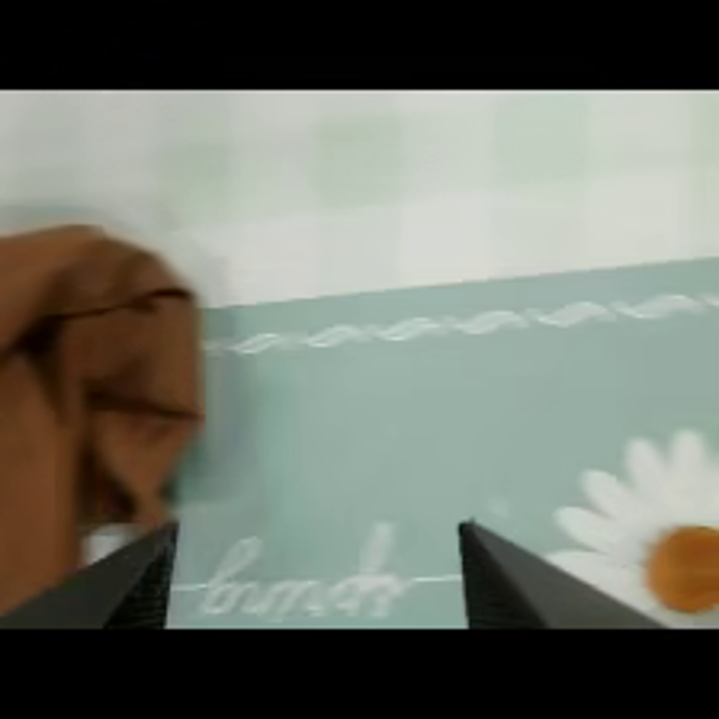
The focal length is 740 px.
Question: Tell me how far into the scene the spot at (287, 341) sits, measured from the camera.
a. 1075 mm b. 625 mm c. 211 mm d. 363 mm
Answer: d

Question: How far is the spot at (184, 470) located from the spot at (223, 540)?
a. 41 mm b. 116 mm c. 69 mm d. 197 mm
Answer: a

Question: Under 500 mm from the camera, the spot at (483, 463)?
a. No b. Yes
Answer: b

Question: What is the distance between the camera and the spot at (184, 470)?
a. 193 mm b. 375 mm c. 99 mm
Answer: b

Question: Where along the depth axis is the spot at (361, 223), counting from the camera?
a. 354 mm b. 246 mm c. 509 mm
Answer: a

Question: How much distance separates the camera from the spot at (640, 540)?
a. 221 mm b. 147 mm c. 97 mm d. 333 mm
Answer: d

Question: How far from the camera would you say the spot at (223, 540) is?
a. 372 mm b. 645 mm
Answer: a

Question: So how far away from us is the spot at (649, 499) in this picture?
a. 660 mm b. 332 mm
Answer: b

